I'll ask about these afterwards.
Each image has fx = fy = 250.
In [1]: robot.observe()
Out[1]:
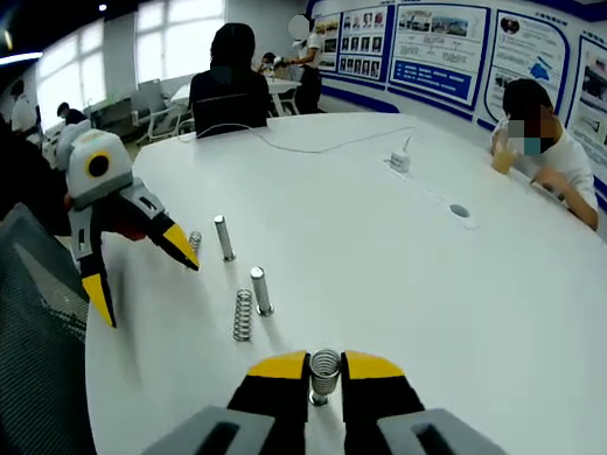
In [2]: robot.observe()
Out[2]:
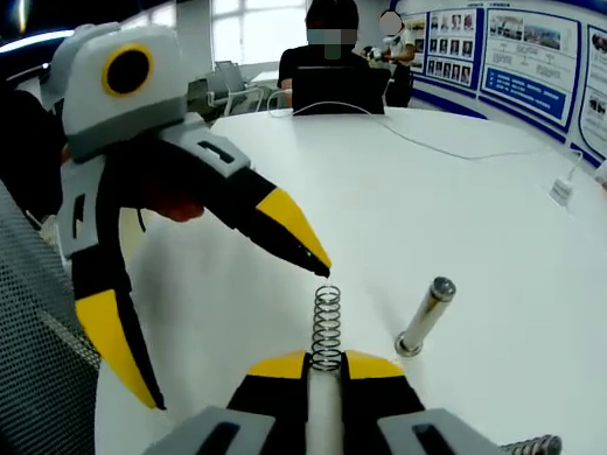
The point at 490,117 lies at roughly 1868 mm from the camera.
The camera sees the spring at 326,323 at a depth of 139 mm.
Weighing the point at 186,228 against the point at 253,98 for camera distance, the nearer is the point at 186,228.
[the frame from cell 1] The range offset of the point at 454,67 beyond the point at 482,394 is 1453 mm.
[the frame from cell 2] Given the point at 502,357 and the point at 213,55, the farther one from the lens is the point at 213,55.
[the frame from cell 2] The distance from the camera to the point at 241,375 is 116 mm.
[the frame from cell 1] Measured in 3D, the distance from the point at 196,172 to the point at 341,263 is 372 mm.
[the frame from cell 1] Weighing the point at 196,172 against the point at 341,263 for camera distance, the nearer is the point at 341,263.
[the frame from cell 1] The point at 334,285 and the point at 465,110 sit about 2336 mm from each other.
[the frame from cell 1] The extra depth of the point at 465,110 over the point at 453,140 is 934 mm.
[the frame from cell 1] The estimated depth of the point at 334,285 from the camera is 258 mm.
